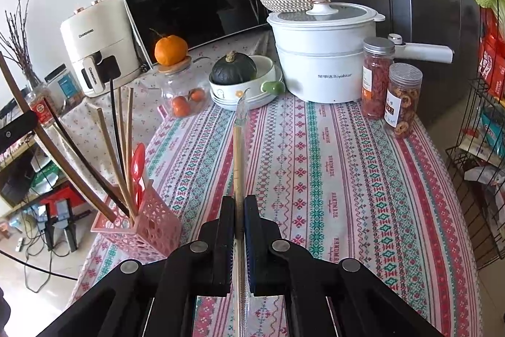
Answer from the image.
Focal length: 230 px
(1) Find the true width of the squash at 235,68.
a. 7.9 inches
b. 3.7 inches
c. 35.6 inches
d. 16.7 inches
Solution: b
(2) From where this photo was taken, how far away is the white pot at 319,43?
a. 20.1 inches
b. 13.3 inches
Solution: b
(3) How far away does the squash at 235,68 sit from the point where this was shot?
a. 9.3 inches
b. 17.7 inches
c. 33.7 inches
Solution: b
